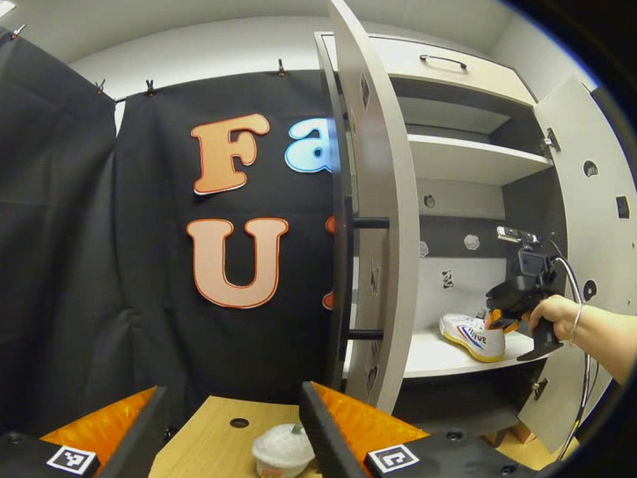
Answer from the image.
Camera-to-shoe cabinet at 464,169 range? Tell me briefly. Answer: About 24.2 in.
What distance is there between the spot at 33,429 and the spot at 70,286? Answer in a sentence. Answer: That's roughly 20.4 in.
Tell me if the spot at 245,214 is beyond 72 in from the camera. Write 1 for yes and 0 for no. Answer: 0
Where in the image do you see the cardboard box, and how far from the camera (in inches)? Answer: I can't tell, because I don't see any cardboard box.
